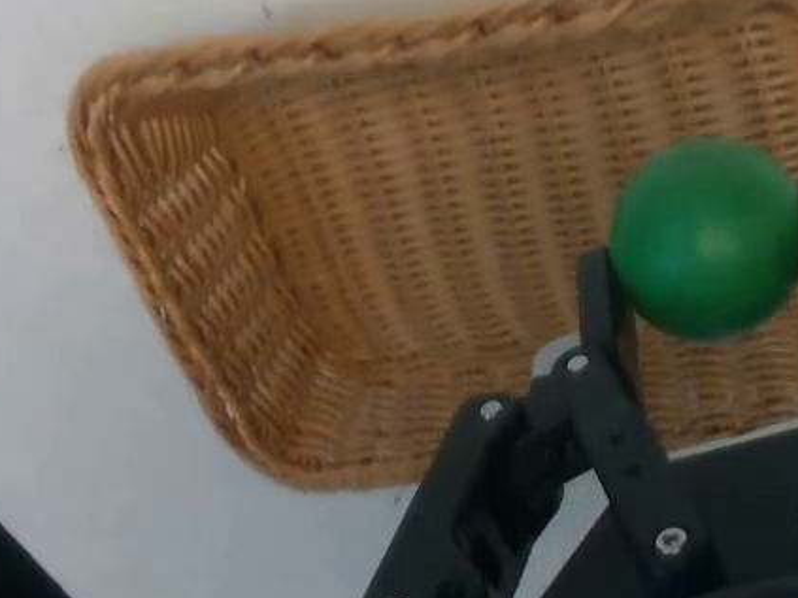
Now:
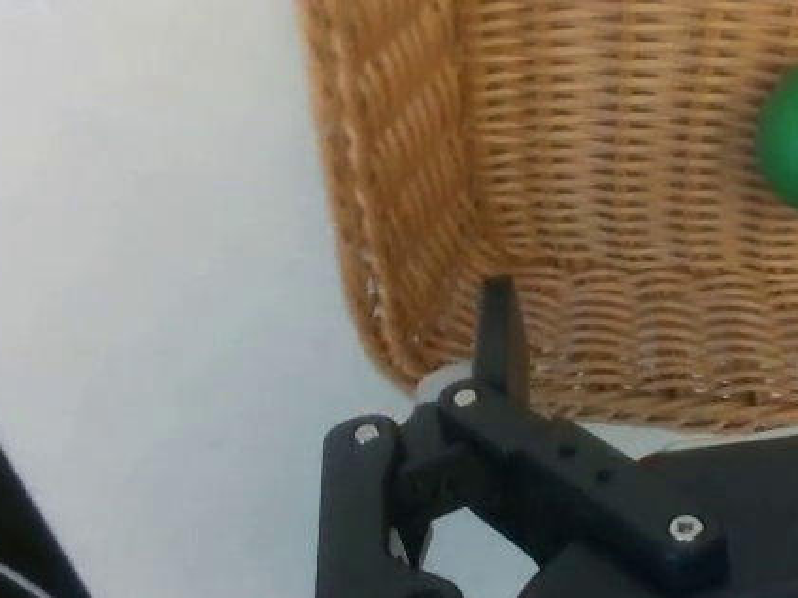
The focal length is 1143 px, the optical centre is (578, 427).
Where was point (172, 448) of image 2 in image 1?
[164, 545]
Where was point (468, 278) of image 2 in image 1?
[318, 385]
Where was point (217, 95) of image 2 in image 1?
[112, 281]
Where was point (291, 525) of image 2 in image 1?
[271, 591]
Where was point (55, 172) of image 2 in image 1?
[18, 356]
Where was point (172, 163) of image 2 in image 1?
[96, 335]
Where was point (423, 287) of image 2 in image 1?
[276, 402]
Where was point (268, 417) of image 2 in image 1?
[226, 510]
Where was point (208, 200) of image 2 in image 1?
[130, 357]
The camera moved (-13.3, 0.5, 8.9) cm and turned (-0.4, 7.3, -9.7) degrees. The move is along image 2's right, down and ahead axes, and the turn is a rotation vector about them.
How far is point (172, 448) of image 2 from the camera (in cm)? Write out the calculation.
Match in image 1: (164, 545)
Lens distortion: small
Without the rotation = (164, 545) rotated by (0.4, -7.3, 9.7) degrees = (-23, 455)
Parallax in x = -23 − 172 = -195 px
Pixels from centre = -23 − 578 = -601 px
Depth = (focal length × move right − pixels from centre × move ahead) / parallax = (1143 × (-13.3) − (-601) × 8.9) / (-195) = (-15201.9 − (-5348.9)) / (-195) = -9853 / (-195) = 50.5 cm
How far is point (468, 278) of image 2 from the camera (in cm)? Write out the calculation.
Match in image 1: (318, 385)
Lens distortion: small
Without the rotation = (318, 385) rotated by (0.4, -7.3, 9.7) degrees = (172, 318)
Parallax in x = 172 − 468 = -296 px
Pixels from centre = 172 − 578 = -406 px
Depth = (focal length × move right − pixels from centre × move ahead) / parallax = (1143 × (-13.3) − (-406) × 8.9) / (-296) = (-15201.9 − (-3613.4)) / (-296) = -11588.5 / (-296) = 39.2 cm
